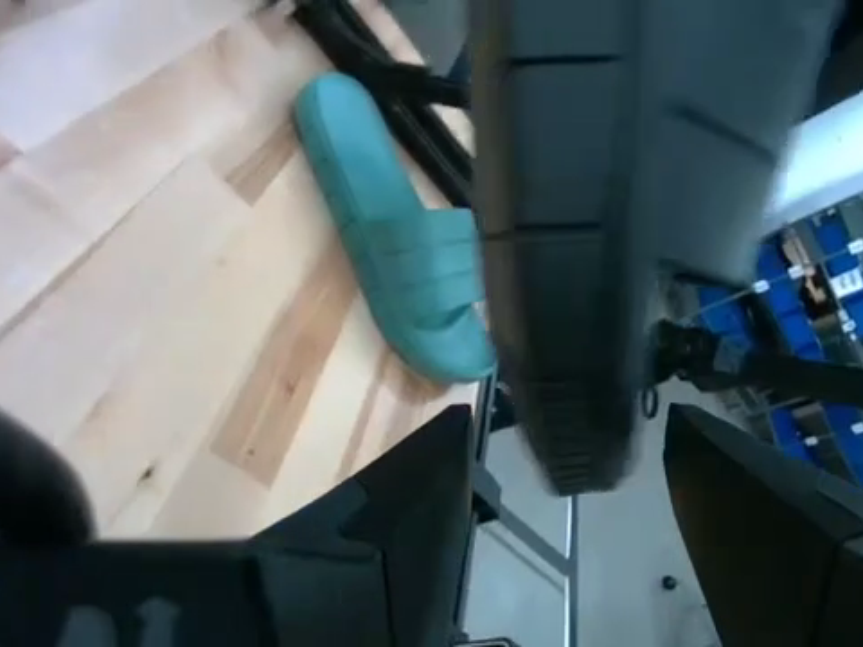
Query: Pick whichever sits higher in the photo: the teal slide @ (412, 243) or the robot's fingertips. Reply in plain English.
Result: The teal slide @ (412, 243) is higher in the photo.
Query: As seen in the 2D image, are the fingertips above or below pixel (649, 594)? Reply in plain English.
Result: In the 2D image, the fingertips are above pixel (649, 594).
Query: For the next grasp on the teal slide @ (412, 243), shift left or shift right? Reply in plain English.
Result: Left, as far as I can tell.
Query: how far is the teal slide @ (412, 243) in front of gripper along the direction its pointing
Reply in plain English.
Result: Approximately 321 mm.
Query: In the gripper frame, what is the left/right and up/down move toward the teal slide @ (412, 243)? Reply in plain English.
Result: Move the gripper 88 mm left and 31 mm down.
